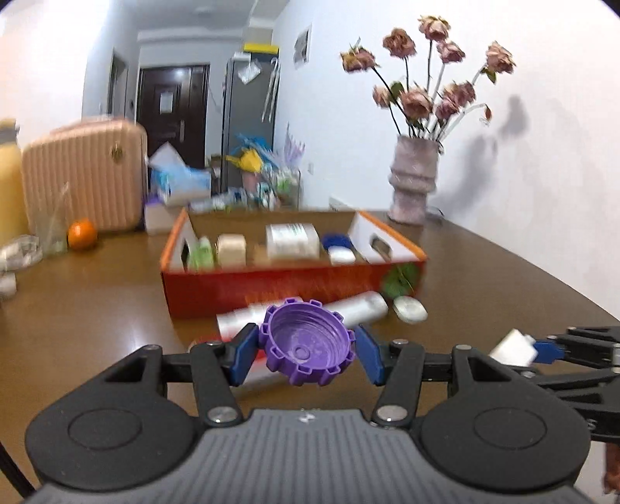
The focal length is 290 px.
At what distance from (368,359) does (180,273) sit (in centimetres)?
21.8

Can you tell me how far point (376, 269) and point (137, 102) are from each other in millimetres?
4866

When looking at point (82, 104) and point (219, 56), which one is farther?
point (219, 56)

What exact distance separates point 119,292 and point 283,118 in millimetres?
2635

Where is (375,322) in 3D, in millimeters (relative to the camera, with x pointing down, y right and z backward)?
(77, 80, -337)

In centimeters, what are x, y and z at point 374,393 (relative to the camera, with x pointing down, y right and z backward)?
(12.1, 5.9, -23.5)

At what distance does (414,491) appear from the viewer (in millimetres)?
35

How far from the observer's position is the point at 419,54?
854 mm

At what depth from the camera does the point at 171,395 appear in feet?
0.683

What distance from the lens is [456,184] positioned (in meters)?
0.816

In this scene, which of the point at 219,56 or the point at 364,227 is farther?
the point at 219,56

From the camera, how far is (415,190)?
27.73 inches

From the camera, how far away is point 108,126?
42.4 centimetres

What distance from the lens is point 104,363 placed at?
0.220 m

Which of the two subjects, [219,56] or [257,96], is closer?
[257,96]

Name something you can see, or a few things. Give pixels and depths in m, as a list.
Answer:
- white tube (359,309): 0.321 m
- table (97,310): 0.291 m
- purple cap (307,342): 0.156 m
- orange box (271,285): 0.308 m
- blue-lidded pot (336,240): 0.519 m
- white tub (293,241): 0.456 m

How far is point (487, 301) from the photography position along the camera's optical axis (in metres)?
0.397

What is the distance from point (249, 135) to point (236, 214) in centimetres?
271.4
